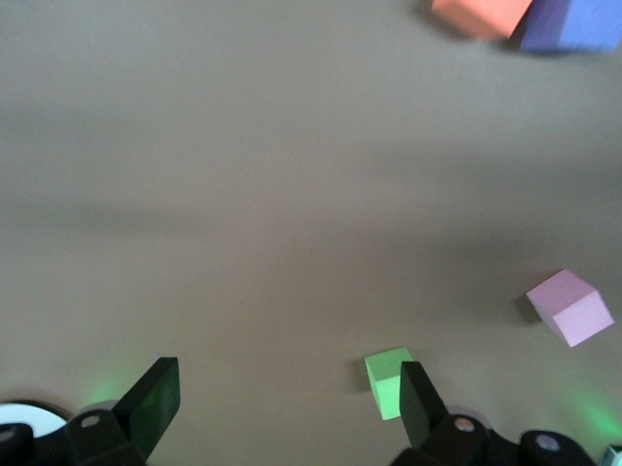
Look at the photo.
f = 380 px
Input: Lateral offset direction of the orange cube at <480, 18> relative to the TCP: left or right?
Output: right
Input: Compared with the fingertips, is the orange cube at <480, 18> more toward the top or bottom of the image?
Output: top
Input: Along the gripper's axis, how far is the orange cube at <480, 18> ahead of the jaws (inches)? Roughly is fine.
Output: 7 inches
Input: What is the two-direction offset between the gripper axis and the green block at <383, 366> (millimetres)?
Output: right 103 millimetres and down 142 millimetres
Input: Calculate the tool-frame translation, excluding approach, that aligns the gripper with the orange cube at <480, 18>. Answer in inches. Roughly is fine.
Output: right 6 inches and up 9 inches
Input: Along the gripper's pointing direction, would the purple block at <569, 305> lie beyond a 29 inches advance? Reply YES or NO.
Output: NO
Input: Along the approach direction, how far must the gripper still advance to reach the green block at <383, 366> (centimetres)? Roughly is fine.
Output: 33 centimetres
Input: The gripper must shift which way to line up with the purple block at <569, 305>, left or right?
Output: right
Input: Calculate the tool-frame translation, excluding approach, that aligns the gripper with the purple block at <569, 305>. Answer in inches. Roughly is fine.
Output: right 13 inches and down 2 inches
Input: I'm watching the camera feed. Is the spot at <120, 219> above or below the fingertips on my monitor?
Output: above
